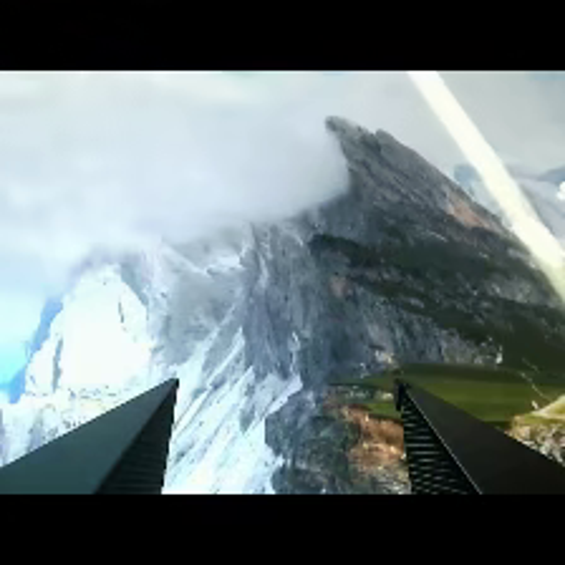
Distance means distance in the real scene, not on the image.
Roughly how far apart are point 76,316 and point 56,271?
58 mm

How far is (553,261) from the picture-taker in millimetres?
632

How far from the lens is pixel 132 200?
658mm

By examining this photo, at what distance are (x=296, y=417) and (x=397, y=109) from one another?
418 mm

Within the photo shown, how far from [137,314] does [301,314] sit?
0.159 meters

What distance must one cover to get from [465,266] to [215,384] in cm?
28.3

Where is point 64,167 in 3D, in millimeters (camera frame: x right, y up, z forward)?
(-221, 139, 674)

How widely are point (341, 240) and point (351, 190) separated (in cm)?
7.2

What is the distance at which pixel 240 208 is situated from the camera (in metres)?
0.659

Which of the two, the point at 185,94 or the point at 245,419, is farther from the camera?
the point at 185,94

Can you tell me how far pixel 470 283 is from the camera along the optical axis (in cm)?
61.2

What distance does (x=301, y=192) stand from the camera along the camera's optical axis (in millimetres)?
670

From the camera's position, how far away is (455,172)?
692 millimetres

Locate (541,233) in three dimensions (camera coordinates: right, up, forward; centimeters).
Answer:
(29.8, 6.4, 65.0)

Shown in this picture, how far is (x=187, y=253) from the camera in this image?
2.061 feet

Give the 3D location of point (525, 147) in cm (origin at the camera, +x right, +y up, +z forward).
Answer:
(31.1, 17.2, 71.8)

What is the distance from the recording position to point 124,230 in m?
0.639

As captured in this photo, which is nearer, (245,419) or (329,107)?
(245,419)

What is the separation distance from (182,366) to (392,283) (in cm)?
22.4

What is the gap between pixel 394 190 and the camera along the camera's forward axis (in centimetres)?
67.5
